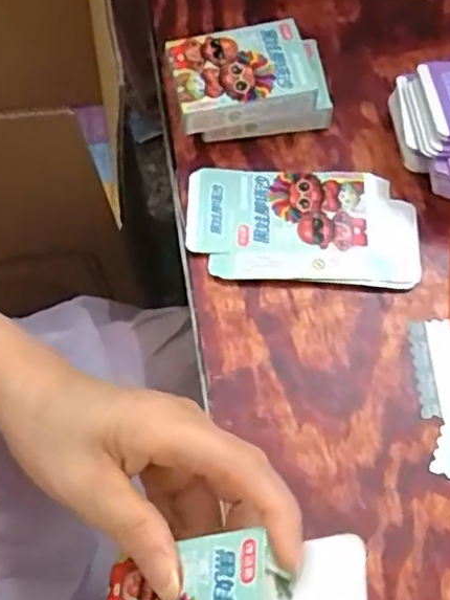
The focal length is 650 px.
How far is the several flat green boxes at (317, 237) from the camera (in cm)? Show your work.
Opposite edges: (186, 220), (418, 234)
Real size ≈ 15.6 cm
Apparent size = √((418 - 186)² + (234 - 220)²) = 232 px
Depth = focal length · real size / apparent size = 650 · 15.6 / 232 = 43.7 cm
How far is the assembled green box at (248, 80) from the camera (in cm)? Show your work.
Opposite edges: (176, 97), (323, 70)
Real size ≈ 10.5 cm
Apparent size = √((323 - 176)² + (97 - 70)²) = 149 px
Depth = focal length · real size / apparent size = 650 · 10.5 / 149 = 45.8 cm
